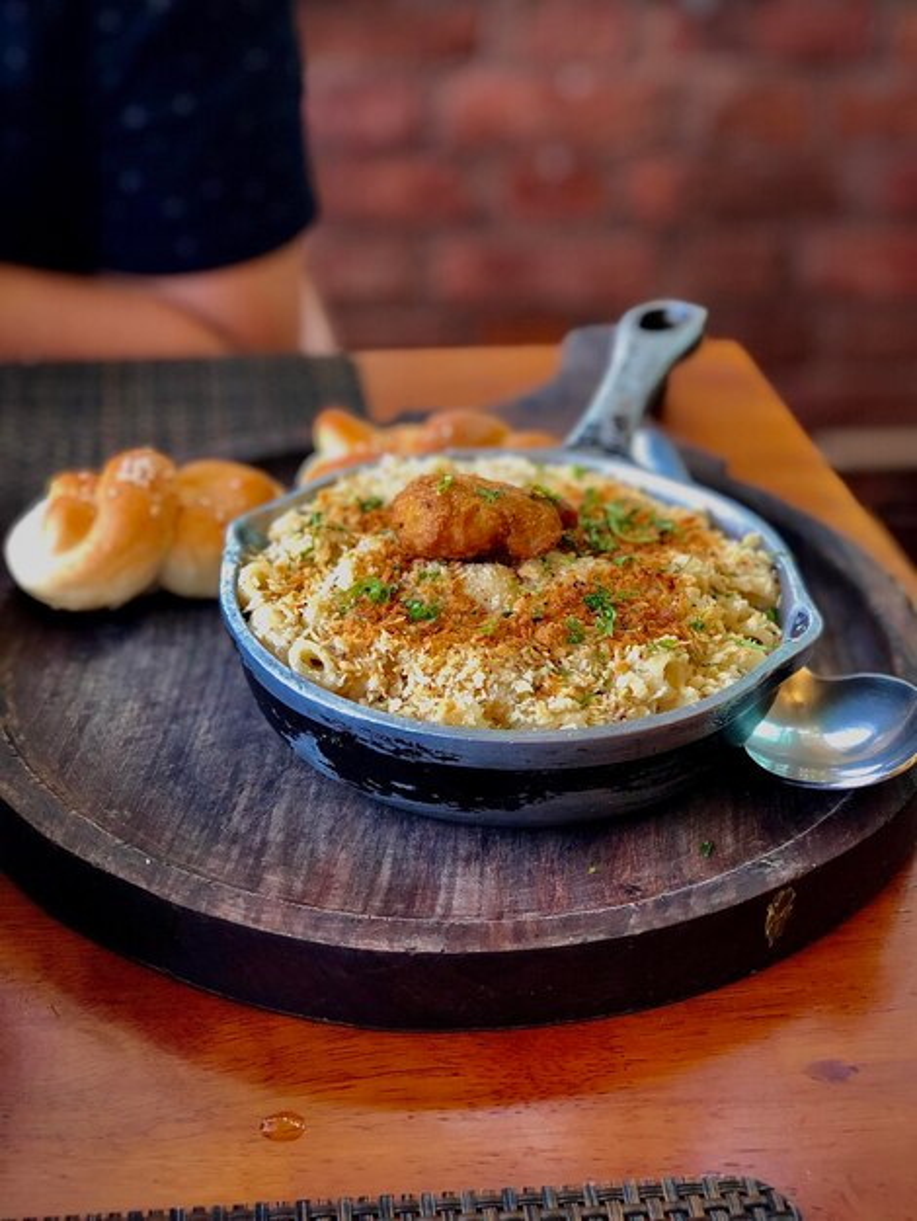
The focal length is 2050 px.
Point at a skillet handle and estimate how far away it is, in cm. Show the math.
Pixel: (637, 375)
Endpoints: (596, 447), (679, 301)
Size in pixels = √((679 - 596)² + (447 - 301)²) = 168 px
True size ≈ 5.7 cm
Depth = focal length · true size / size in pixels = 2050 · 5.7 / 168 = 69.6 cm
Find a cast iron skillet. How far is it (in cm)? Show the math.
Pixel: (543, 757)
Endpoints: (367, 792), (730, 500)
Size in pixels = √((730 - 367)² + (792 - 500)²) = 466 px
True size ≈ 12.4 cm
Depth = focal length · true size / size in pixels = 2050 · 12.4 / 466 = 54.5 cm
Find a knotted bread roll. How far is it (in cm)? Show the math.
Pixel: (406, 437)
Endpoints: (313, 443), (555, 437)
Size in pixels = √((555 - 313)² + (443 - 437)²) = 242 px
True size ≈ 8.5 cm
Depth = focal length · true size / size in pixels = 2050 · 8.5 / 242 = 72.0 cm
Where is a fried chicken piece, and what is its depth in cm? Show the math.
Pixel: (475, 519)
Endpoints: (391, 513), (568, 523)
Size in pixels = √((568 - 391)² + (523 - 513)²) = 177 px
True size ≈ 5.0 cm
Depth = focal length · true size / size in pixels = 2050 · 5.0 / 177 = 57.9 cm
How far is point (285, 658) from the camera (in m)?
0.563
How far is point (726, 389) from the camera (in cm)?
87.4
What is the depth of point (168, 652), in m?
0.645
